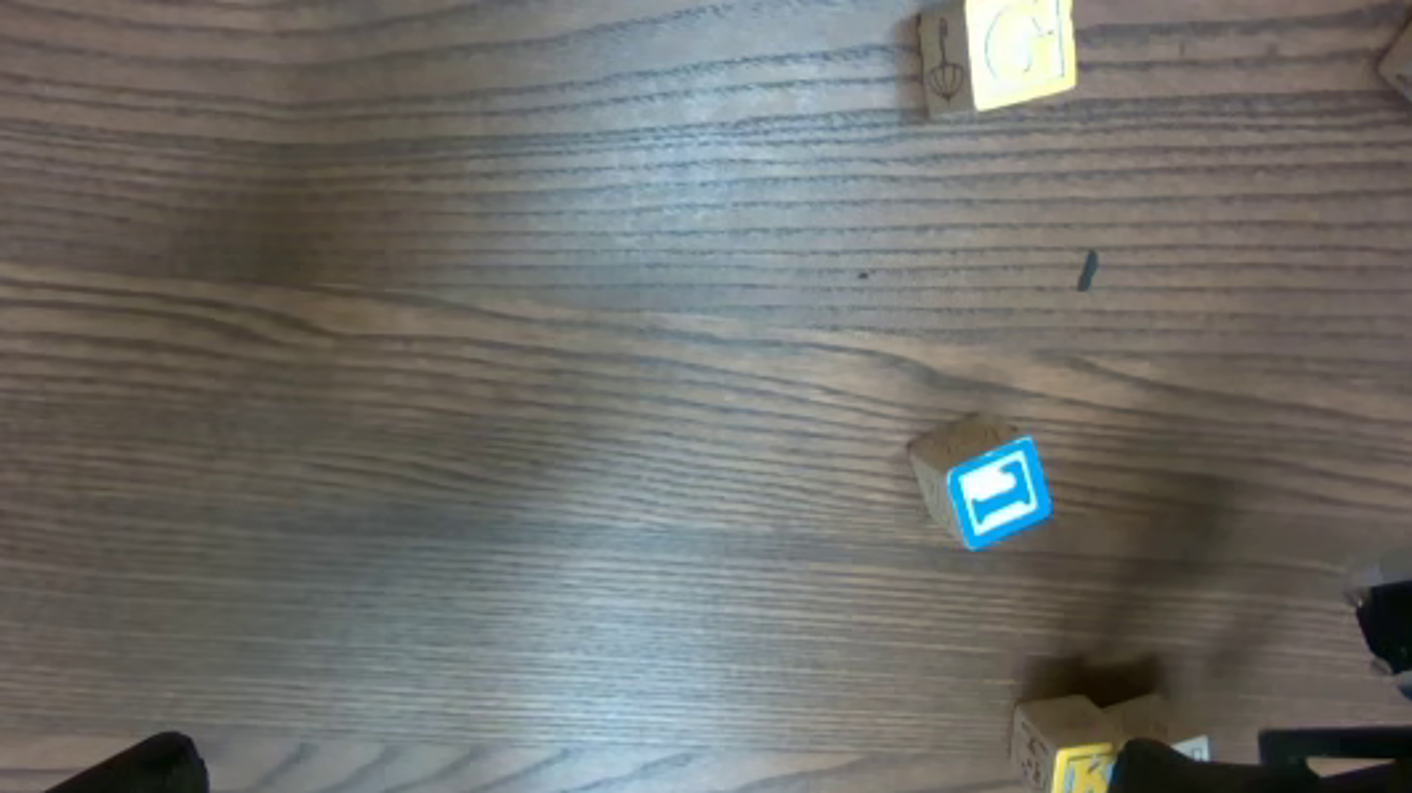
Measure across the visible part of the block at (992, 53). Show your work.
True size ~ 4.1 cm
Edges: (921, 60), (1072, 46)
Size in the image = sqrt((1072 - 921)**2 + (60 - 46)**2) = 152 px
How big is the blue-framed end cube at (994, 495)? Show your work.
True size ~ 3.1 cm
Edges: (957, 512), (1045, 474)
Size in the image = sqrt((1045 - 957)**2 + (512 - 474)**2) = 96 px
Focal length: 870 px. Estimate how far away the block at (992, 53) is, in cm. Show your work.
Depth = focal length * true size / size in the image = 870 * 4.1 / 152 = 23.5 cm
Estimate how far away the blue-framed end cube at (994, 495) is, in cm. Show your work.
Depth = focal length * true size / size in the image = 870 * 3.1 / 96 = 28.1 cm
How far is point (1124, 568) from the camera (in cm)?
32.7
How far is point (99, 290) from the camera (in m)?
0.254
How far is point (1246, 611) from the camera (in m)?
0.340
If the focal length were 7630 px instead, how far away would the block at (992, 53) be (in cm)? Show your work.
Depth = focal length * true size / size in the image = 7630 * 4.1 / 152 = 205.8 cm
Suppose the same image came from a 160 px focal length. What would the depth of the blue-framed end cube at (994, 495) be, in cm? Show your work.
Depth = focal length * true size / size in the image = 160 * 3.1 / 96 = 5.2 cm
